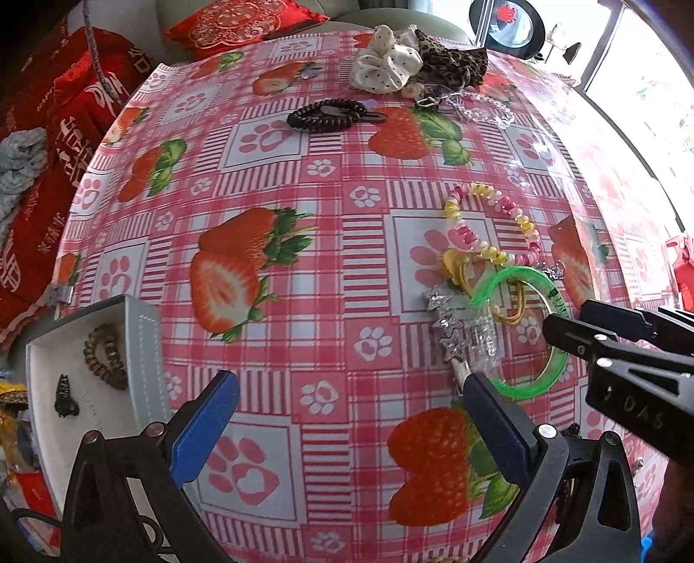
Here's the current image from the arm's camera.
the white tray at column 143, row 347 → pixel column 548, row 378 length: 24cm.
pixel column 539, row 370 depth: 13cm.
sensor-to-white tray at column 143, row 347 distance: 12cm.
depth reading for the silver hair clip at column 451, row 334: 14cm.
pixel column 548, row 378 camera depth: 12cm.
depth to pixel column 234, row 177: 18cm.
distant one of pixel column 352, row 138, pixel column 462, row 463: Pixel column 352, row 138.
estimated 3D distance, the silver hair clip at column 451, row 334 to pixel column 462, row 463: 8cm.
